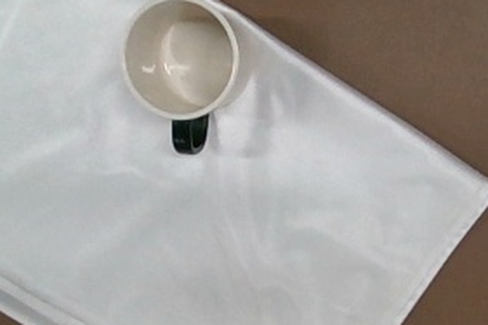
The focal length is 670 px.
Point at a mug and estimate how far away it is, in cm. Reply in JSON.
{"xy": [179, 49], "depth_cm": 59.9}
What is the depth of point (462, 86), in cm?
59.2
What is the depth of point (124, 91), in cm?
60.9
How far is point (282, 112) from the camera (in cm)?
60.1
